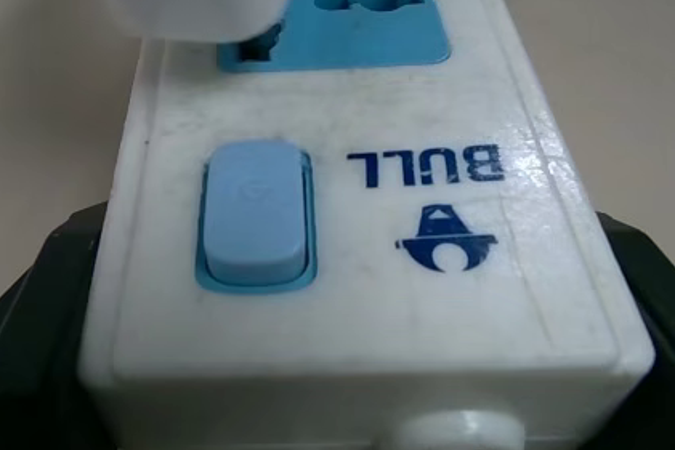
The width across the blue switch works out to 0.5 in.
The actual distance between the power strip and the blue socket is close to 1.4 in.
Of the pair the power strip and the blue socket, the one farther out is the blue socket.
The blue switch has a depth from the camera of 2.7 in.
